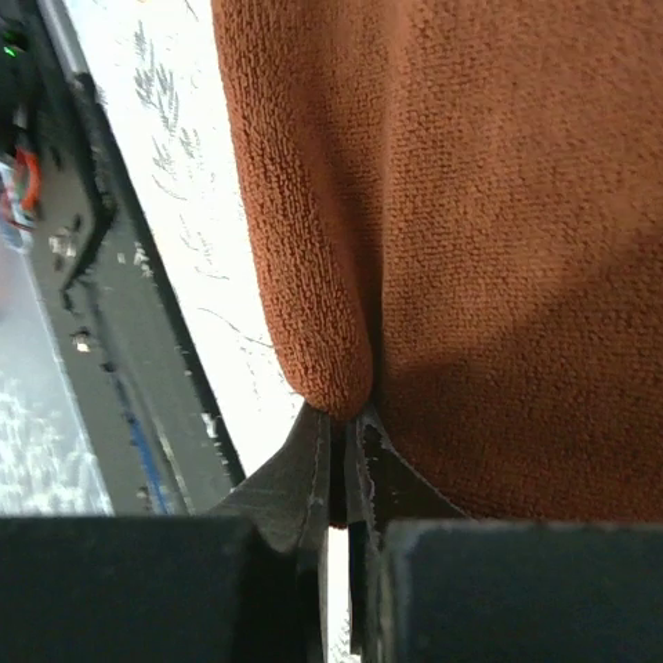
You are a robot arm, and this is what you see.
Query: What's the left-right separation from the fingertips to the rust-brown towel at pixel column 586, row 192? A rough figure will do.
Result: 4 centimetres right
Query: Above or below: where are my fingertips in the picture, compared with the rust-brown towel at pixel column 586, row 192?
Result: below
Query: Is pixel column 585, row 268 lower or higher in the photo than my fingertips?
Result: higher
